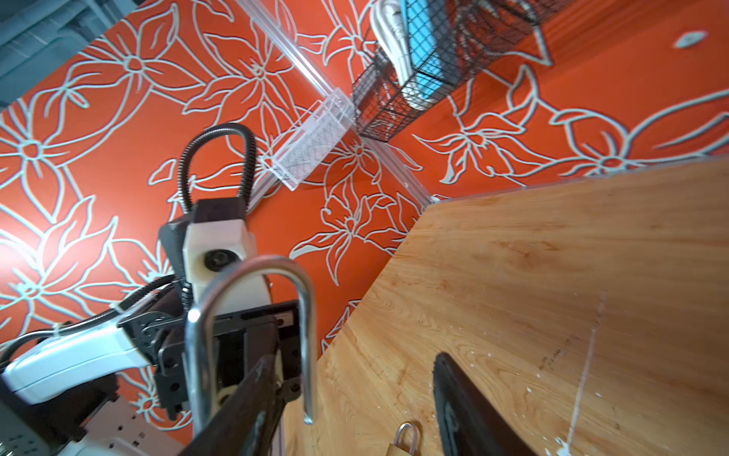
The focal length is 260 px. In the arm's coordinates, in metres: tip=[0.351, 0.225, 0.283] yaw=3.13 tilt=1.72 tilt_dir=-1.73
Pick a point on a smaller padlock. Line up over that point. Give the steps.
Smaller padlock: pixel (398, 436)
Spot straight below the gripper: below the picture
Offset right in the picture ≈ -0.168 m
Offset up in the picture ≈ 0.203 m
Picture right, in the arm's axes = (cos(yaw), sin(yaw)) = (cos(3.13), sin(3.13)) = (-1.000, 0.012)
Picture up, in the arm's axes = (-sin(yaw), cos(yaw)) = (-0.012, -1.000)
Move = offset right × picture right + offset up × picture up = -0.168 × (-1.000, 0.012) + 0.203 × (-0.012, -1.000) = (0.166, -0.205) m
Goal = tip + move = (0.351, 0.225) + (0.166, -0.205) = (0.517, 0.020) m
Distance to move = √(0.166² + (-0.205)²) = 0.264 m
Already lined up (within 0.02 m)? 0.264 ≥ 0.02, so no
